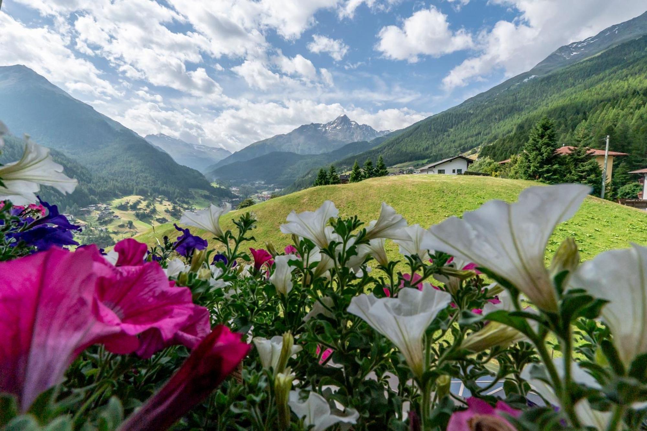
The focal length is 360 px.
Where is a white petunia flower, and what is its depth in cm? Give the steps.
Pixel: (513, 237)
Edge pixels: (430, 247), (586, 194)
Size in the image = sqrt((586 - 430)^2 + (247 - 194)^2) = 165 px
Actual size ≈ 7.8 cm
Depth = focal length * actual size / size in the image = 360 * 7.8 / 165 = 17.0 cm
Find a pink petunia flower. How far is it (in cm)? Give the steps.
Pixel: (143, 307)
Edge pixels: (95, 286), (205, 334)
Size in the image = sqrt((205 - 95)^2 + (334 - 286)^2) = 120 px
Actual size ≈ 5.7 cm
Depth = focal length * actual size / size in the image = 360 * 5.7 / 120 = 17.1 cm
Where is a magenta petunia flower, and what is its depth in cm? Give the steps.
Pixel: (191, 380)
Edge pixels: (121, 429), (241, 334)
Size in the image = sqrt((241 - 121)^2 + (429 - 334)^2) = 153 px
Actual size ≈ 7.2 cm
Depth = focal length * actual size / size in the image = 360 * 7.2 / 153 = 16.9 cm
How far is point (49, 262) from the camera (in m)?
0.17
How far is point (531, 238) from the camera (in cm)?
17.0
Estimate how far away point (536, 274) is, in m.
0.17
